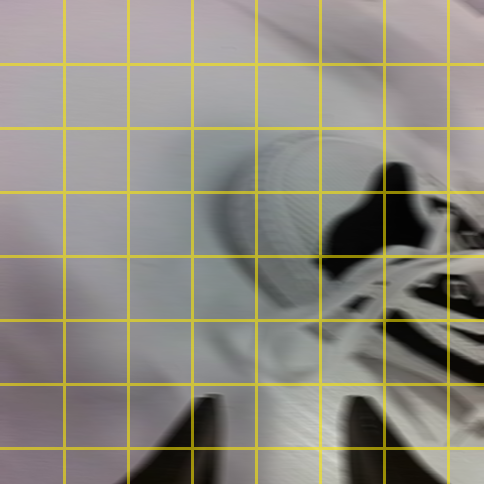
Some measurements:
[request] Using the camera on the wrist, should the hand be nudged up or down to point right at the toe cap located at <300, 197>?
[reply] up
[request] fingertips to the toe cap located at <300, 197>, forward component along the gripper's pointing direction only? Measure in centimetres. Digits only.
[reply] 6.3
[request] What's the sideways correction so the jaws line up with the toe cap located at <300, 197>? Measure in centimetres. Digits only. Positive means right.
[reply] 0.5
